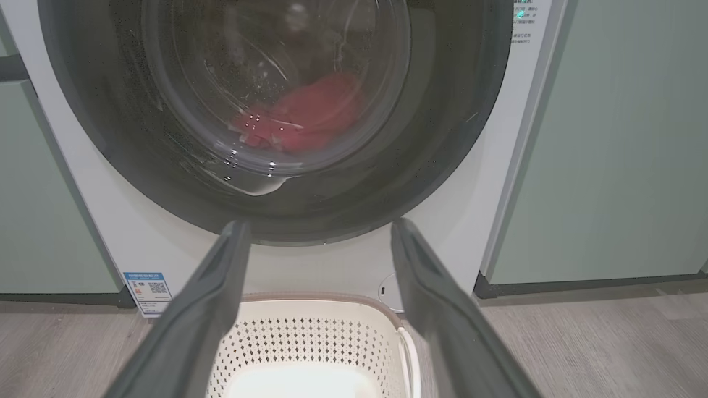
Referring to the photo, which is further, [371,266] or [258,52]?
[371,266]

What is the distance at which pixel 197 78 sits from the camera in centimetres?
47.1

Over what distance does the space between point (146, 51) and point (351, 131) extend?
0.274m

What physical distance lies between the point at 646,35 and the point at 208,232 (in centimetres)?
64.6

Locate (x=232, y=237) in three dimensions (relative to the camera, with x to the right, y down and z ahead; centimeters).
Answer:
(-3.4, 1.1, 9.8)

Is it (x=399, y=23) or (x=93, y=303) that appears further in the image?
(x=93, y=303)

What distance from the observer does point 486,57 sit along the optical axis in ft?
1.283

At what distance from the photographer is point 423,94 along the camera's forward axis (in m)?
0.421

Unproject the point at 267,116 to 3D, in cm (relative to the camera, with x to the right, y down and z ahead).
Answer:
(-12.9, -12.4, 52.4)

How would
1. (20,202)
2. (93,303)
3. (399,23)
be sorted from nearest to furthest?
1. (399,23)
2. (20,202)
3. (93,303)

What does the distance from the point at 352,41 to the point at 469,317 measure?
0.432 m

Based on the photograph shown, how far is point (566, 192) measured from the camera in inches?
22.23

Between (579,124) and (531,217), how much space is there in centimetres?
15.8

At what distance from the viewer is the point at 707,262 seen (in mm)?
691

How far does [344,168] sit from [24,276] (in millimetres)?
629

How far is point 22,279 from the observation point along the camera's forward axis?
23.52 inches

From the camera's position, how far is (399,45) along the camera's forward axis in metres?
0.418

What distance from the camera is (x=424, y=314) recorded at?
8.0 cm

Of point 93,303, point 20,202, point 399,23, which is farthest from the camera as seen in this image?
point 93,303

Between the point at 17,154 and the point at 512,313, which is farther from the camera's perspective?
the point at 512,313

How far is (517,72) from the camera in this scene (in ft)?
1.453

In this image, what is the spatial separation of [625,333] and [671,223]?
22.9cm

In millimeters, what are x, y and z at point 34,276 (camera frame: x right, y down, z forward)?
(-586, 141, 593)
